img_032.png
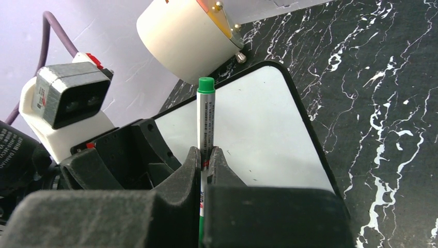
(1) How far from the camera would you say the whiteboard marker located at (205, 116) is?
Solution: The distance from the camera to the whiteboard marker located at (205, 116) comes out to 13.0 cm.
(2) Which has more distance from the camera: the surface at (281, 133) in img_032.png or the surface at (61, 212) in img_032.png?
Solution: Of the surface at (61, 212) in img_032.png and the surface at (281, 133) in img_032.png, the one with the larger depth is the surface at (281, 133) in img_032.png.
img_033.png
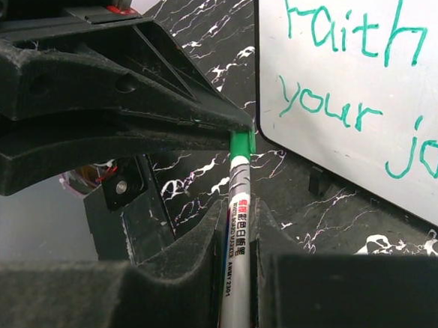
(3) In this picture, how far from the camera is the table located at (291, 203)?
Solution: The camera is separated from the table located at (291, 203) by 36.1 cm.
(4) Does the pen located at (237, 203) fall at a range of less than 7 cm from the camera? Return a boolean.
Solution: False
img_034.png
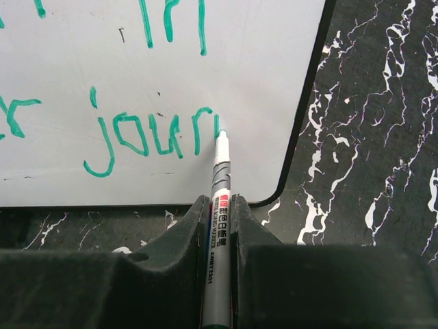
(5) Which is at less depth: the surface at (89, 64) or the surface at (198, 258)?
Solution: Of the two, the surface at (89, 64) and the surface at (198, 258), the one nearest the camera is the surface at (198, 258).
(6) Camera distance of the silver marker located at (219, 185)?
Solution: From where the picture was taken, the silver marker located at (219, 185) is about 14.9 cm away.
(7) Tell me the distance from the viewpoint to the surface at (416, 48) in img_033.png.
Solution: The surface at (416, 48) in img_033.png is at a depth of 20.7 cm.
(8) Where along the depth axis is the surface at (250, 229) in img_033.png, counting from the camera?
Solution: Along the camera's viewing axis, the surface at (250, 229) in img_033.png is 12.7 cm out.
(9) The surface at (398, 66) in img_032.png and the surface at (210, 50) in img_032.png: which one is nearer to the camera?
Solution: Comparing the surface at (398, 66) in img_032.png with the surface at (210, 50) in img_032.png, the nearer to the camera is the surface at (398, 66) in img_032.png.
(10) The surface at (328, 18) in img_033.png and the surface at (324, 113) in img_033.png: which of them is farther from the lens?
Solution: Of the two, the surface at (328, 18) in img_033.png and the surface at (324, 113) in img_033.png, the farther is the surface at (324, 113) in img_033.png.
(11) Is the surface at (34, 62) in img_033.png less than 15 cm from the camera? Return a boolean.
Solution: True
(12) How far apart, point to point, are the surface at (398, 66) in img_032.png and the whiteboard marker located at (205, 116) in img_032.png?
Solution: The actual distance between the surface at (398, 66) in img_032.png and the whiteboard marker located at (205, 116) in img_032.png is close to 35.6 cm.
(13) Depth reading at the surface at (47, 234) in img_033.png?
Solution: Along the camera's viewing axis, the surface at (47, 234) in img_033.png is 54.4 cm out.
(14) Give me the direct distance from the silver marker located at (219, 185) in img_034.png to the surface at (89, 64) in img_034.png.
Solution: From the silver marker located at (219, 185) in img_034.png to the surface at (89, 64) in img_034.png it is 9.4 cm.
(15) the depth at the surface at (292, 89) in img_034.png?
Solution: The surface at (292, 89) in img_034.png is at a depth of 18.0 cm.
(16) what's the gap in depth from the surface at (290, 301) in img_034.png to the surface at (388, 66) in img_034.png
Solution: Relative to the surface at (290, 301) in img_034.png, the surface at (388, 66) in img_034.png is further back by 29.9 cm.
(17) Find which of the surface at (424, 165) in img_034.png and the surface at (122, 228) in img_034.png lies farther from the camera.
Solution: Between the surface at (424, 165) in img_034.png and the surface at (122, 228) in img_034.png, the greater distance from the camera belongs to the surface at (424, 165) in img_034.png.
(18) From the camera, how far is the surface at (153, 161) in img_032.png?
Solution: The surface at (153, 161) in img_032.png has a depth from the camera of 20.7 cm.
